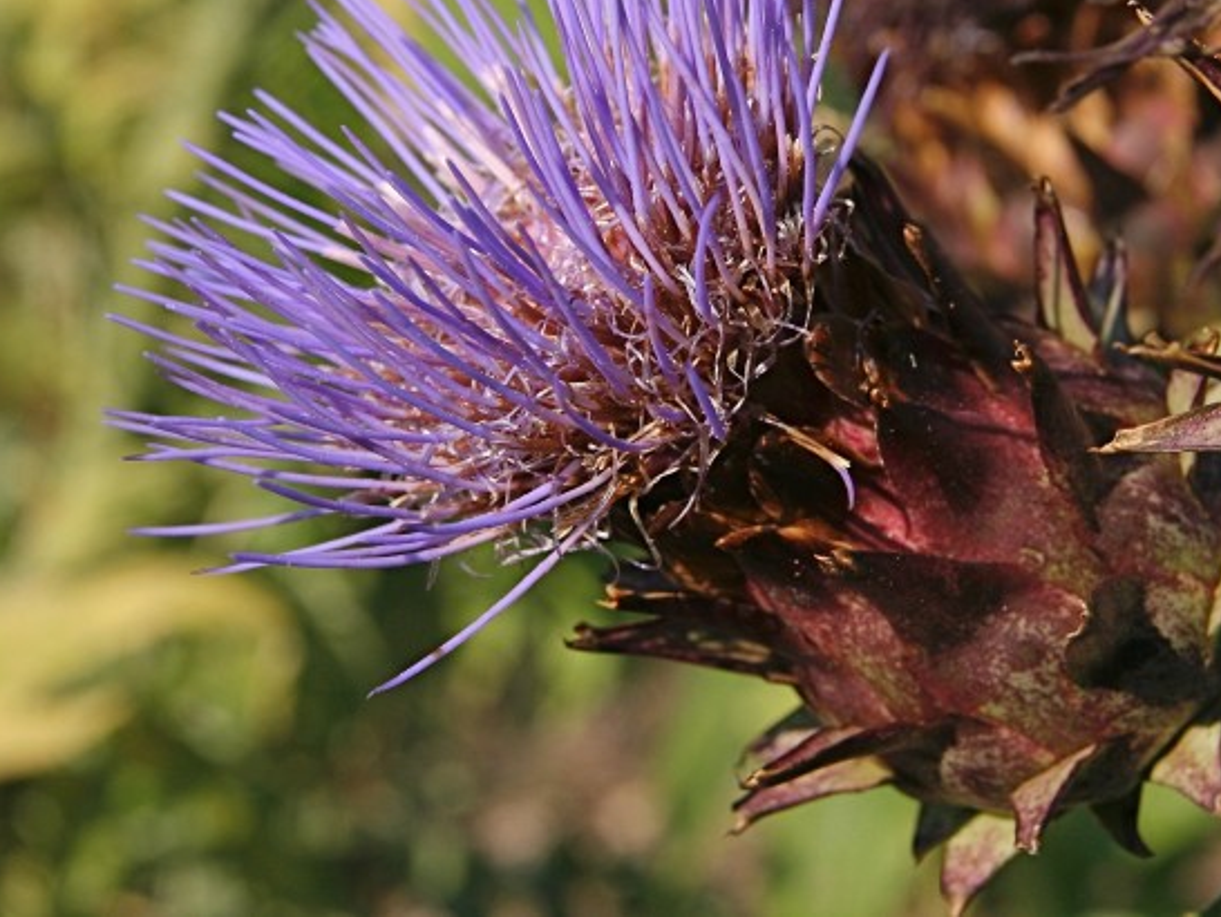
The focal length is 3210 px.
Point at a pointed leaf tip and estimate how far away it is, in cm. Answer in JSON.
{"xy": [1043, 797], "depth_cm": 23.8}
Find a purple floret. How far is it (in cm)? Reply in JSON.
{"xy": [524, 209], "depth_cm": 26.8}
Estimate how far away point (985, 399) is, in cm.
24.5
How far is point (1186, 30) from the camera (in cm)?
21.4
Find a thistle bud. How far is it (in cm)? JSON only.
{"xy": [960, 555], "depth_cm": 24.1}
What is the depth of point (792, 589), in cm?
24.4
